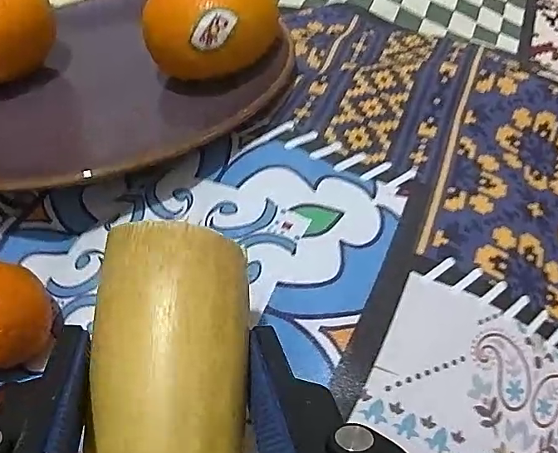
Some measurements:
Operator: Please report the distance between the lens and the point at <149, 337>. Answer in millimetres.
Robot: About 98 mm.
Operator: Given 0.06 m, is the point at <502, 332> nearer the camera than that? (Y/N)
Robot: N.
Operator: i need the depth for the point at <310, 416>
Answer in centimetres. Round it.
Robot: About 9 cm.
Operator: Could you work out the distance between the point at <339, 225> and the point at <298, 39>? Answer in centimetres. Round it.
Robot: About 12 cm.
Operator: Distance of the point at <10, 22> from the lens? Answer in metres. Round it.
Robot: About 0.21 m.
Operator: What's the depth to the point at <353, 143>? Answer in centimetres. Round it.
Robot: About 19 cm.
